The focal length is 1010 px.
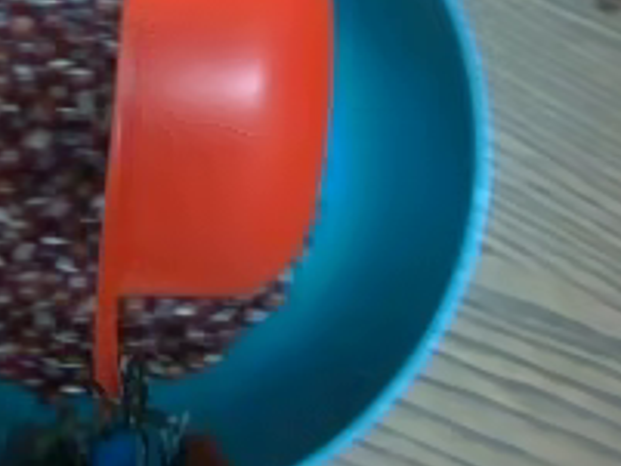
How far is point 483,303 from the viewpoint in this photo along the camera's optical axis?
1.124ft

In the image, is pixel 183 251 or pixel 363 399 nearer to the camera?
pixel 183 251

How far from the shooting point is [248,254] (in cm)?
14.1

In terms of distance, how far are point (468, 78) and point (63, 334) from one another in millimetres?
120

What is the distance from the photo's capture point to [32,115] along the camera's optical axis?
10.05 inches

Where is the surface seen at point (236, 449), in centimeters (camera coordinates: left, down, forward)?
(1.8, 5.0, 23.9)

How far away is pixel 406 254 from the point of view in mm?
253

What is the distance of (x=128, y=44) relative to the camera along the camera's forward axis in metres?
0.125

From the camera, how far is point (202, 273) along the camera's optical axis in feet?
0.462

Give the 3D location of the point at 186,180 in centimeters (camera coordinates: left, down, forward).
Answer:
(1.6, -0.7, 13.0)

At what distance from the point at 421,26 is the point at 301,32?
111mm

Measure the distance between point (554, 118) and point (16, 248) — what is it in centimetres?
18.7

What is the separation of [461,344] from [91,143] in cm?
14.6

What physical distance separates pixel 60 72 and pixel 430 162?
9.8cm

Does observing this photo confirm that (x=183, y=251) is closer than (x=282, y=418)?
Yes

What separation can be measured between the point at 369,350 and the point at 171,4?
0.134 m

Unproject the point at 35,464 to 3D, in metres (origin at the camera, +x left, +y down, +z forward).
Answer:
(0.022, 0.018, 0.079)

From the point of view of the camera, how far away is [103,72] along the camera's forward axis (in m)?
0.260

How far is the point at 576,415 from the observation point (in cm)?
34.9

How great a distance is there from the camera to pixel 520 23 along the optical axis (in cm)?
34.6
